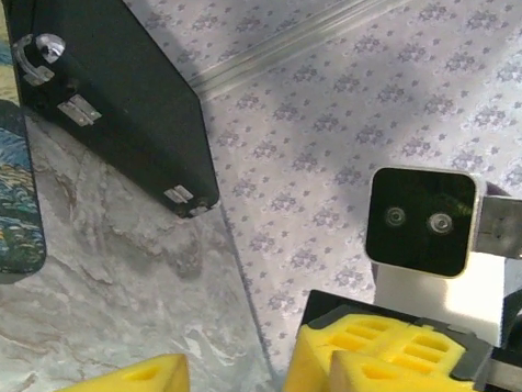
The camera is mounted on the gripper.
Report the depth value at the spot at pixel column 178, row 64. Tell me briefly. The spot at pixel column 178, row 64 sits about 86.6 centimetres away.
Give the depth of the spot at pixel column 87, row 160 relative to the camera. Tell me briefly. Roughly 42.9 centimetres from the viewpoint.
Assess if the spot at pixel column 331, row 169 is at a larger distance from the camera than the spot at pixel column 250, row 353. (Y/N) Y
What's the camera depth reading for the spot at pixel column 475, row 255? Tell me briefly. The spot at pixel column 475, row 255 sits about 17.2 centimetres away.
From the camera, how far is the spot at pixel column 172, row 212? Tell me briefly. About 56.7 centimetres from the camera.
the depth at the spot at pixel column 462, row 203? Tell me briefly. It's about 16.5 centimetres away.
